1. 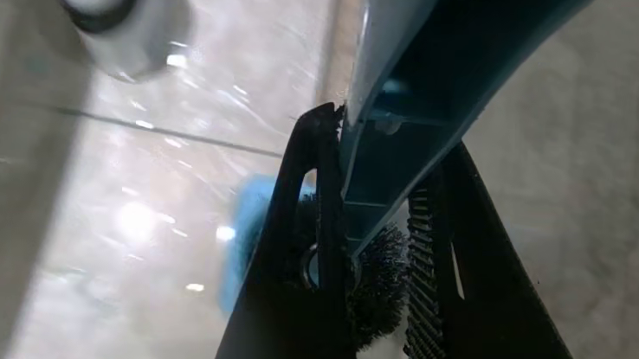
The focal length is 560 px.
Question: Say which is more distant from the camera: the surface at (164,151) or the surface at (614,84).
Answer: the surface at (614,84)

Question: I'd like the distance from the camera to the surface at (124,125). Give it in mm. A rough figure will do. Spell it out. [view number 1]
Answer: five hundred thirty-seven millimetres

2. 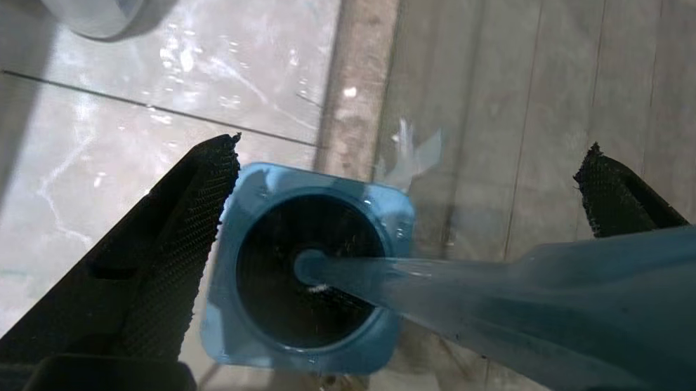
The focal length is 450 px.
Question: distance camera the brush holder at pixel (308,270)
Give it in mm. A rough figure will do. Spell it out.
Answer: two hundred thirty millimetres

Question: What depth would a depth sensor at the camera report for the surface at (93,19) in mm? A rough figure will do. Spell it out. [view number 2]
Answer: three hundred twenty-eight millimetres

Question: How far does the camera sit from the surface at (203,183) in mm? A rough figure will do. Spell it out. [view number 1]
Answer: five hundred forty-three millimetres

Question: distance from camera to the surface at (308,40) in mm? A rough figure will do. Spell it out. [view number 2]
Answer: four hundred three millimetres

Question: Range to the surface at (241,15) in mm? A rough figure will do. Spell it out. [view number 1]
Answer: five hundred sixty-eight millimetres

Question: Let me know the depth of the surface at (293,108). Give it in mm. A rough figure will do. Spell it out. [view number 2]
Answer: three hundred ninety-nine millimetres

